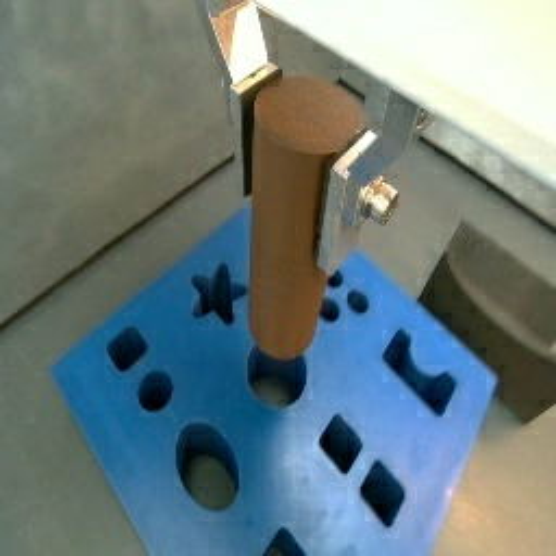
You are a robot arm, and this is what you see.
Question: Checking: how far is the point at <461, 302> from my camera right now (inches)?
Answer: Approx. 11.3 inches.

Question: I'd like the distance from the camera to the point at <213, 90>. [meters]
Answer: Approx. 0.402 meters.

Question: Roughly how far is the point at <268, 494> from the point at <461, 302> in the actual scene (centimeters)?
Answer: Approx. 20.3 centimeters.

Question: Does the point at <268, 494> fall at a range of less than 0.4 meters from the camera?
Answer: Yes.

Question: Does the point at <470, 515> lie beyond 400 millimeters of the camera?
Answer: No.

